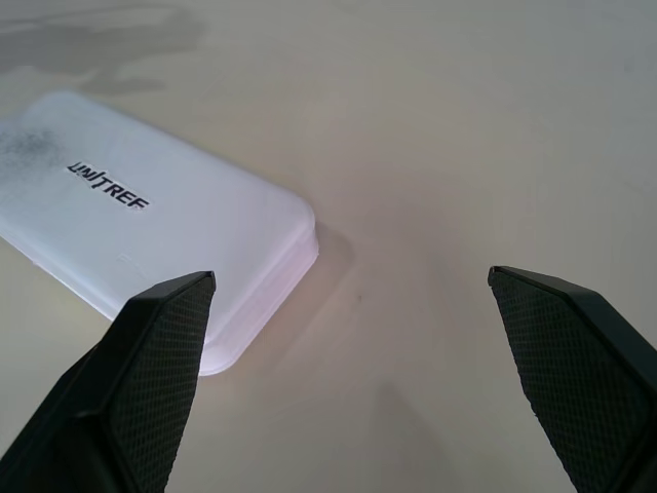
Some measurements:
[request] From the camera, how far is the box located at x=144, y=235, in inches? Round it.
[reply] 7 inches
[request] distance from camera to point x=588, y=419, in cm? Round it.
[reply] 7 centimeters
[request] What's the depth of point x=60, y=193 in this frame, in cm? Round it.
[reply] 18 centimeters
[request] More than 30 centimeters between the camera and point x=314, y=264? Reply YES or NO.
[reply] NO
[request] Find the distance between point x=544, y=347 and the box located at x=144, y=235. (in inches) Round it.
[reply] 6 inches
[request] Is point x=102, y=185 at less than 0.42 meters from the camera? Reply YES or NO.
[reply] YES
